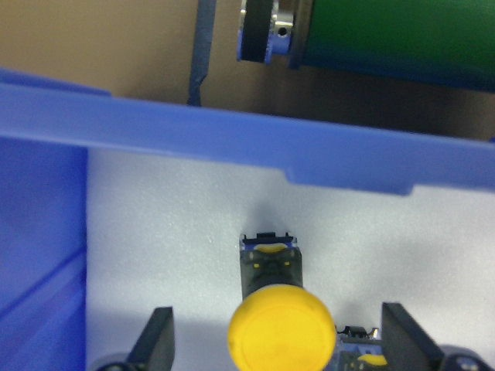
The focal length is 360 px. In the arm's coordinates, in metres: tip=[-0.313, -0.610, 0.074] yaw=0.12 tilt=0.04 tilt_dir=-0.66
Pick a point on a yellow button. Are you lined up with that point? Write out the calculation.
Yellow button: pixel (282, 328)
Going straight down, the gripper lands at: (275, 314)
Gap right in the picture ≈ 0.000 m
Gap up in the picture ≈ 0.013 m, ignoring height (the point only appears below the landing spot because of the viewpoint)
Picture right, in the arm's axes = (cos(yaw), sin(yaw)) = (cos(0.12), sin(0.12)) = (0.993, 0.120)
Picture up, in the arm's axes = (-sin(yaw), cos(yaw)) = (-0.120, 0.993)
Move = gap right × picture right + gap up × picture up = 0.000 × (0.993, 0.120) + 0.013 × (-0.120, 0.993) = (-0.002, 0.013) m
Target = tip + move = (-0.313, -0.610) + (-0.002, 0.013) = (-0.315, -0.597) m
Length of the move = √((-0.002)² + 0.013²) = 0.013 m
Lined up (within 0.02 m)? 0.013 < 0.02, so yes
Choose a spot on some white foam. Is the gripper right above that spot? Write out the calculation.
White foam: pixel (167, 218)
Going straight down, the gripper lands at: (275, 314)
Gap right in the picture ≈ -0.055 m
Gap up in the picture ≈ 0.035 m
Picture right, in the arm's axes = (cos(yaw), sin(yaw)) = (cos(0.12), sin(0.12)) = (0.993, 0.120)
Picture up, in the arm's axes = (-sin(yaw), cos(yaw)) = (-0.120, 0.993)
Move = gap right × picture right + gap up × picture up = -0.055 × (0.993, 0.120) + 0.035 × (-0.120, 0.993) = (-0.059, 0.028) m
Target = tip + move = (-0.313, -0.610) + (-0.059, 0.028) = (-0.372, -0.582) m
Length of the move = √((-0.059)² + 0.028²) = 0.065 m
Lined up (within 0.02 m)? 0.065 ≥ 0.02, so no
